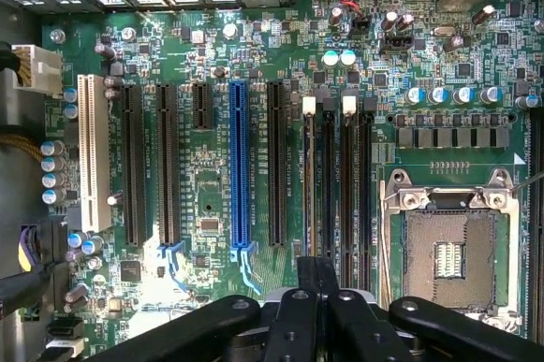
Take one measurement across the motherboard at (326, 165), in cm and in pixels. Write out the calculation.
Real span ≈ 27.0 cm
Endpoints: (48, 178), (533, 157)
Span in the image = √((533 - 48)² + (178 - 157)²) = 485 px
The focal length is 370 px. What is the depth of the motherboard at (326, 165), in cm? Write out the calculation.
Depth = focal length × real span / span in the image = 370 × 27.0 / 485 = 20.6 cm
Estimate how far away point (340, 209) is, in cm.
20.5
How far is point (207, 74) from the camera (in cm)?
20.8
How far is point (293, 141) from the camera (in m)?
0.207
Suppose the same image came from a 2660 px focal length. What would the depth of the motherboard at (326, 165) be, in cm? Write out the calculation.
Depth = focal length × real span / span in the image = 2660 × 27.0 / 485 = 148.1 cm
